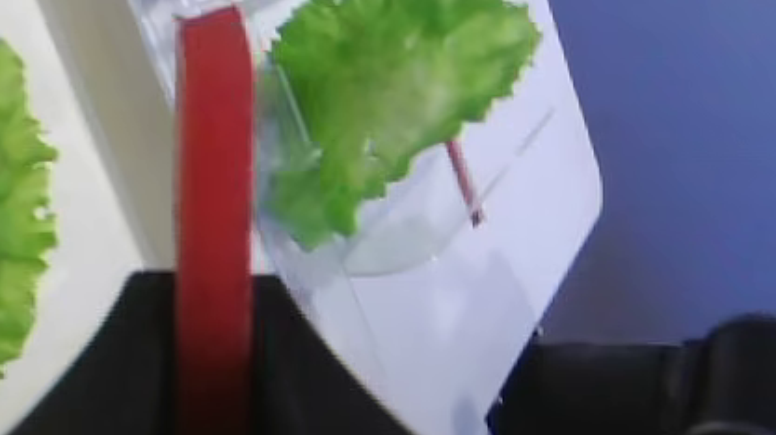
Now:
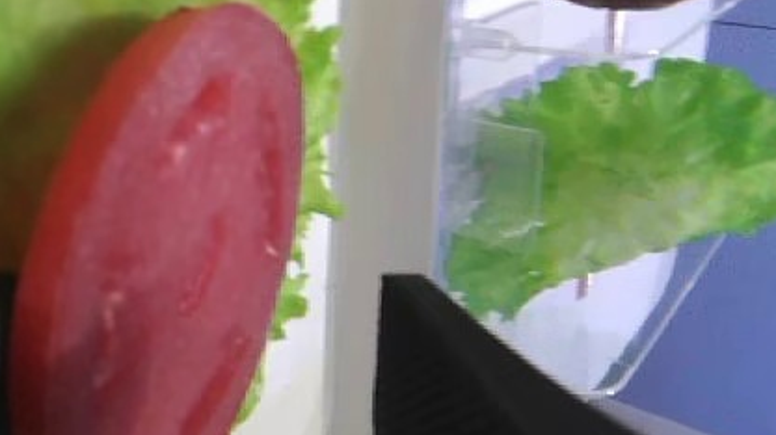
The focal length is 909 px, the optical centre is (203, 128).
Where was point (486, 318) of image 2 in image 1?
[325, 239]
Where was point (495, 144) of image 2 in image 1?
[259, 88]
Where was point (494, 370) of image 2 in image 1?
on the gripper
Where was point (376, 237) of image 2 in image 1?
[152, 183]
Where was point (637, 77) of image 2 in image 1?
out of view
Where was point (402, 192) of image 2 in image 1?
[154, 139]
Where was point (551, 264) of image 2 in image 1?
[345, 173]
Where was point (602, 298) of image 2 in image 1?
[503, 213]
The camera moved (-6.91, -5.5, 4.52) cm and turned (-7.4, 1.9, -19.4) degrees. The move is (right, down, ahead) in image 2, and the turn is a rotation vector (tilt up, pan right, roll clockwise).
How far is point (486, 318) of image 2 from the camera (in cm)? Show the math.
In image 1: (325, 239)
Lens distortion: small
Corrected for the turn = (325, 239) rotated by (7.4, -1.9, 19.4) degrees = (270, 152)
Parallax in x = 270 − 486 = -216 px
Pixels from centre = 270 − 203 = 67 px
Depth = (focal length × move right − pixels from centre × move ahead) ÷ parallax = (909 × (-6.91) − 67 × 4.52) ÷ (-216) = (-6281.19 − 302.84) ÷ (-216) = -6584.03 ÷ (-216) = 30.5 cm
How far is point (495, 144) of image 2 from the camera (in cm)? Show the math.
In image 1: (259, 88)
Lens distortion: small
Corrected for the turn = (259, 88) rotated by (7.4, -1.9, 19.4) degrees = (260, -12)
Parallax in x = 260 − 495 = -235 px
Pixels from centre = 260 − 203 = 57 px
Depth = (focal length × move right − pixels from centre × move ahead) ÷ parallax = (909 × (-6.91) − 57 × 4.52) ÷ (-235) = (-6281.19 − 257.64) ÷ (-235) = -6538.83 ÷ (-235) = 27.8 cm
